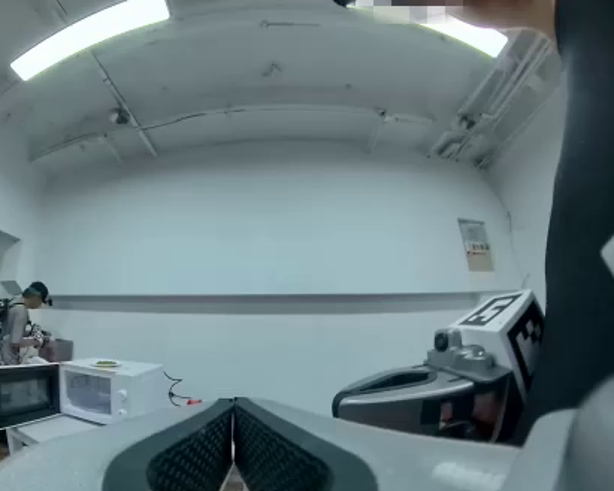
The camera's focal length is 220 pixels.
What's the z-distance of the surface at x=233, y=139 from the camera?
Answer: About 2.224 m from the camera.
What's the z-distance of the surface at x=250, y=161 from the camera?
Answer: About 2.176 m from the camera.
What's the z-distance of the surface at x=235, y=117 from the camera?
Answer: About 2.001 m from the camera.
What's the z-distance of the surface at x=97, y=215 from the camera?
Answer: About 1.725 m from the camera.
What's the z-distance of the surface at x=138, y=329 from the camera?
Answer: About 1.529 m from the camera.
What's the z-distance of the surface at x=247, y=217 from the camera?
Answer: About 1.954 m from the camera.
